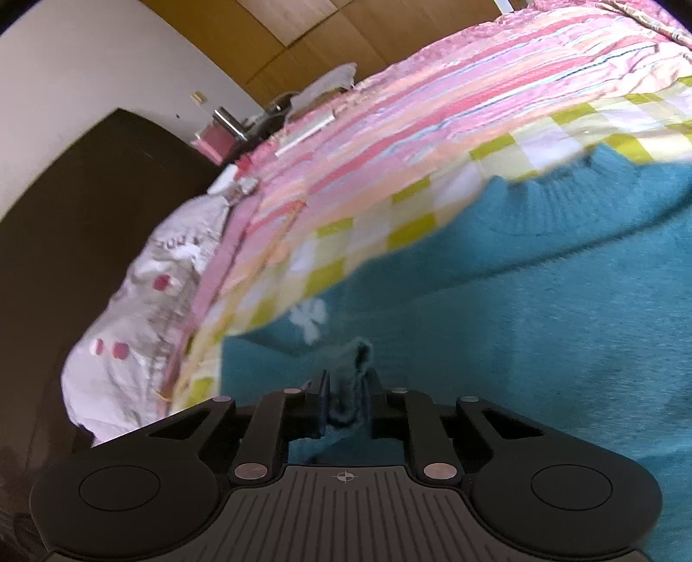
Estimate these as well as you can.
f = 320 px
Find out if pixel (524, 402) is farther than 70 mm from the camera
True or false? true
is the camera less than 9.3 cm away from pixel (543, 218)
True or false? false
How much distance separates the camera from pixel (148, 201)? Roughly 93.4 cm from the viewpoint.
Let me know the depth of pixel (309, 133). It's roughly 84.0 cm from the lens.
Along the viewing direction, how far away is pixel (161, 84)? Depth: 120.8 cm.
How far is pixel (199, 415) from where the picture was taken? Close to 7.6 cm.
